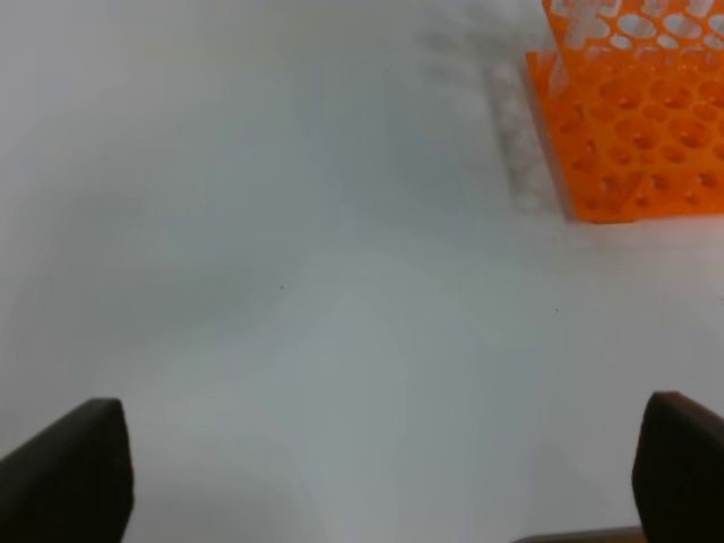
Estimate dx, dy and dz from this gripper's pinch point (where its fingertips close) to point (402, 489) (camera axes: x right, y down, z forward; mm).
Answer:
(14, 84, 243)

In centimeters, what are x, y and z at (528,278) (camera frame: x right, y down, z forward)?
(10.5, 0.3, 44.9)

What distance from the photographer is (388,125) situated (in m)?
0.519

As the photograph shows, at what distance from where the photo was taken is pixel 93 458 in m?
0.097

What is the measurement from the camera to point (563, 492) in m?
0.372

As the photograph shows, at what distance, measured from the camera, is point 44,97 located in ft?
1.664

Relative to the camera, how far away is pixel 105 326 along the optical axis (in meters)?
0.407

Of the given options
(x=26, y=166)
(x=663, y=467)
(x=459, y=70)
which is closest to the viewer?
(x=663, y=467)

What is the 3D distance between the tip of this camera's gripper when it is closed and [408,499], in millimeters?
257

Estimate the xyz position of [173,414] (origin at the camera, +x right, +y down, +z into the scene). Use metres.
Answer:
(-0.107, 0.077, 0.378)

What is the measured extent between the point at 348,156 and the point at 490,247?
0.402 feet

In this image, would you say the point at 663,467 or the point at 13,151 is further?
the point at 13,151

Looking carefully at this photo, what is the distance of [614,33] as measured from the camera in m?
0.525

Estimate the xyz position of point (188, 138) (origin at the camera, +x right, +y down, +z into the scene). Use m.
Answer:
(-0.130, -0.098, 0.496)

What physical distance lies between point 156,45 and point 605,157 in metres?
0.354

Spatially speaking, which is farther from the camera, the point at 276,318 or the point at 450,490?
the point at 276,318

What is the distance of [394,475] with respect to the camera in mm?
370

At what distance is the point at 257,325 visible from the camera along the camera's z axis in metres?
0.415

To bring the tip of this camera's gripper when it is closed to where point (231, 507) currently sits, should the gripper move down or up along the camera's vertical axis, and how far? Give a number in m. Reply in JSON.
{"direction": "down", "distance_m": 0.089}

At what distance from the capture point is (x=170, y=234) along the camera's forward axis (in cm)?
44.7

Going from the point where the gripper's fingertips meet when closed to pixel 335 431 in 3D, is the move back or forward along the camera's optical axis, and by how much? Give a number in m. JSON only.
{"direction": "forward", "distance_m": 0.258}

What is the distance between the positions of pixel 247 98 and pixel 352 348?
0.226 metres

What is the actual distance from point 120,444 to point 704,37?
0.567 m

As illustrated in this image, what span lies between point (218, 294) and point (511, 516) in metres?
0.212

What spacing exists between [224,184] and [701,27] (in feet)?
1.247

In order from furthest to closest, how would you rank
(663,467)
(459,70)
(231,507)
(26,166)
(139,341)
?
(459,70) → (26,166) → (139,341) → (231,507) → (663,467)

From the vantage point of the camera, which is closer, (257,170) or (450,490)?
(450,490)
